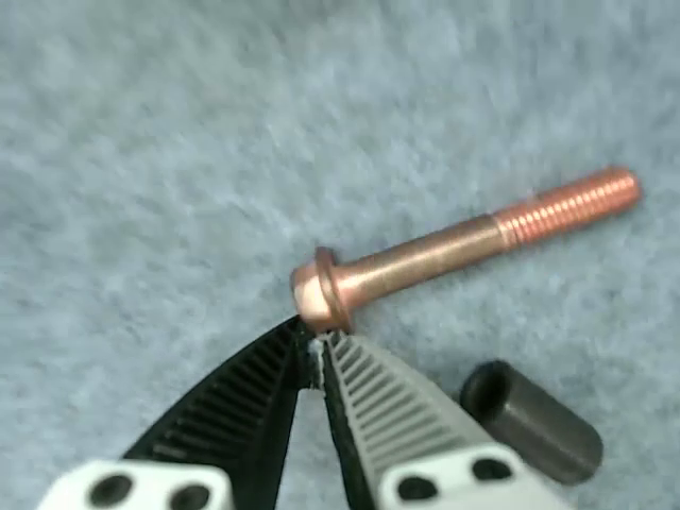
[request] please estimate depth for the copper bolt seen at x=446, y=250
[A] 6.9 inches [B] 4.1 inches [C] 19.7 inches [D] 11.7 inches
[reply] [B]
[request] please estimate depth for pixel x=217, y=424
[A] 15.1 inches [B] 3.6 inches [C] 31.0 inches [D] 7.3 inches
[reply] [B]
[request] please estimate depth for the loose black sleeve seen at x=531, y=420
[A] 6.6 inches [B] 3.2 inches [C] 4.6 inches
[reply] [C]
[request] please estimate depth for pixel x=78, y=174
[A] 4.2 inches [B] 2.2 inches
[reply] [A]
